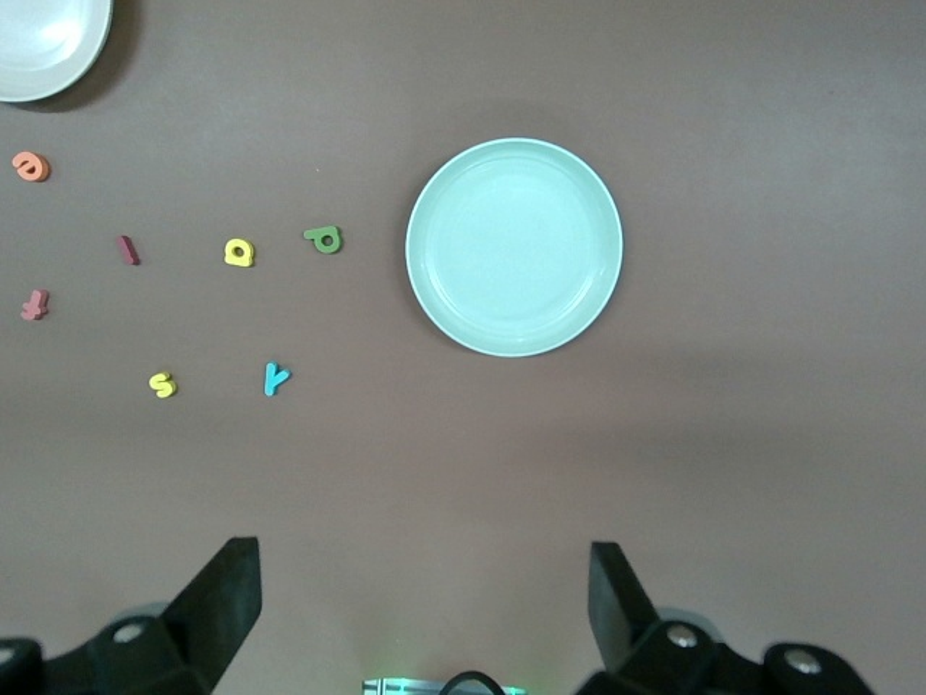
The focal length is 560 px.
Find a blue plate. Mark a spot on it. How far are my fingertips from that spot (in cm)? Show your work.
Where the fingertips would meet: at (429, 553), depth ≈ 16.4 cm
Blue plate: at (512, 242), depth ≈ 53.3 cm
Ahead = object depth - fingertip depth = 53.3 - 16.4 = 36.9 cm
Right of the fingertips ≈ 5.5 cm
Down from the fingertips ≈ -16.2 cm
Total distance = sqrt(ahead^2 + right^2 + down^2) = sqrt(36.9^2 + 5.5^2 + (-16.2)^2) = 40.7 cm
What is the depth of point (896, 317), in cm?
55.0
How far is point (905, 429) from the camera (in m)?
0.578
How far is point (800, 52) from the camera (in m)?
0.494
